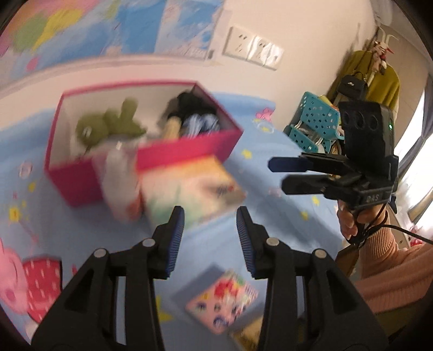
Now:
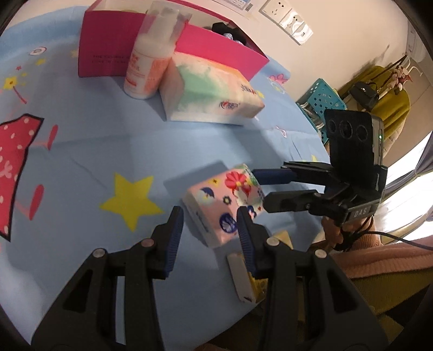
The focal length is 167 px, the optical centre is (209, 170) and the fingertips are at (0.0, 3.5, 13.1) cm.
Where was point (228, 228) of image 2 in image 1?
[220, 326]
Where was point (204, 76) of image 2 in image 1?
[175, 201]
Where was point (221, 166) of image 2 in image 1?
[214, 272]
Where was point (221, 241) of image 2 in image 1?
[217, 332]
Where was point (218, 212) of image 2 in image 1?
[211, 319]
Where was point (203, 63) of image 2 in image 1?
[171, 184]
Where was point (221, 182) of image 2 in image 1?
[211, 294]
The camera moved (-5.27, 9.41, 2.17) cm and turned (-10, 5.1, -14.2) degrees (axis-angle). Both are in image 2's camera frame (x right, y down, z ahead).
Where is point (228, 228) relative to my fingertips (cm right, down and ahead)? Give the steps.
Match in image 1: (220, 326)
Lens distortion: too large to triangulate
Depth ≈ 12.5 cm
Right of the camera ≈ 1.5 cm
Down from the camera ≈ 4.6 cm
Offset = (right, down, depth) − fingertips = (1.5, 4.6, 12.5) − (0.0, 3.5, 13.1) = (1.5, 1.1, -0.6) cm
Between the fingers? yes
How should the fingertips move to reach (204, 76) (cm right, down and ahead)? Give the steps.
Match in image 1: (175, 201)
Lens distortion: too large to triangulate
Depth ≈ 15.6 cm
Right of the camera ≈ -0.6 cm
Down from the camera ≈ -9.9 cm
Offset = (right, down, depth) − fingertips = (-0.6, -9.9, 15.6) − (0.0, 3.5, 13.1) = (-0.6, -13.4, 2.5) cm
Between the fingers? no
